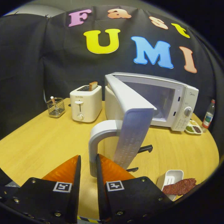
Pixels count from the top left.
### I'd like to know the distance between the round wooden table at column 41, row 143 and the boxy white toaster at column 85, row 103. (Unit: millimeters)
My estimate is 276 mm.

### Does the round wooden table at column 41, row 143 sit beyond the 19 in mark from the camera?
No

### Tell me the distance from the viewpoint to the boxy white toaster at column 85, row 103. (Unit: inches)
Its depth is about 17.2 in.

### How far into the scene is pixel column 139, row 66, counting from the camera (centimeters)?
Pixel column 139, row 66 sits about 73.2 cm away.

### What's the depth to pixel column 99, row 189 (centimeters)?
Maybe 6.1 cm.

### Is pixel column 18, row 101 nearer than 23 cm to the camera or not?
No

